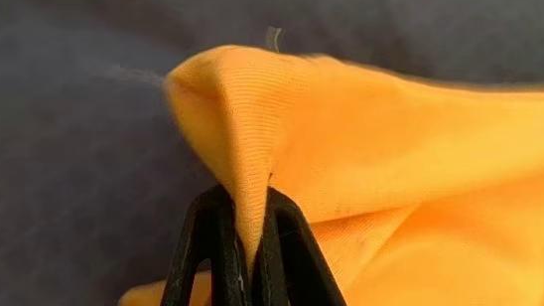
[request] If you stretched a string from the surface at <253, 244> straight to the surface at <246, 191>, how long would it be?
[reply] 1.2cm
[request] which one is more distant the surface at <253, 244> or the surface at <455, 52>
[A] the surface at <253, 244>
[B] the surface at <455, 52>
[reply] [B] the surface at <455, 52>
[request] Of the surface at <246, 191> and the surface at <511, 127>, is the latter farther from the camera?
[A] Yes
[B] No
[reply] [A] Yes
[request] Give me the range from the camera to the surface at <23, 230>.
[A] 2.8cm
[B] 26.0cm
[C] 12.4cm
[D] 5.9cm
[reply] [C] 12.4cm
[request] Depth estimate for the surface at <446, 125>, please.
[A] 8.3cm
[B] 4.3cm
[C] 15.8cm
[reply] [C] 15.8cm
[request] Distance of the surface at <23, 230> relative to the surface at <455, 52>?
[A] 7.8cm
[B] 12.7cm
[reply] [B] 12.7cm
